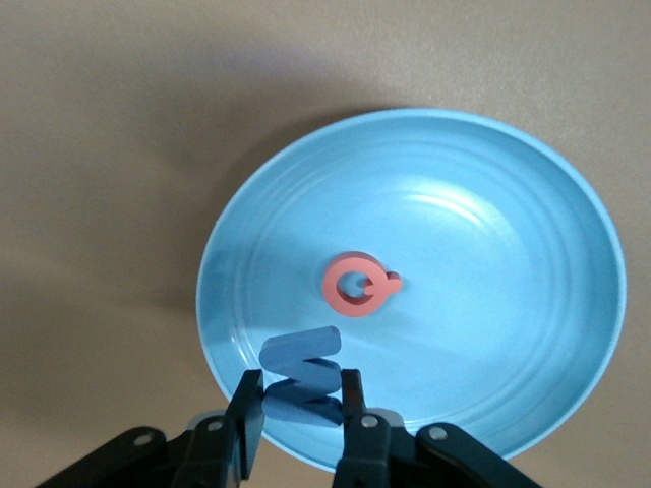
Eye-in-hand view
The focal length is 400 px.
For my depth test, please say which of point (470, 74) and point (218, 392) is the farther object. -> point (218, 392)
What distance is the blue plate located at (509, 202) from the camera at? I need it in mm. No need to be exact. Digits only. -> 179
From the camera's point of view, is point (294, 76) or point (524, 455) farther away? -> point (524, 455)
Does point (177, 258) sit beyond the 92 millimeters mark from the camera? -> Yes.
How far away does point (265, 259) sit from the point where this was shot? I need it in mm. No need to be exact. Digits only. -> 194
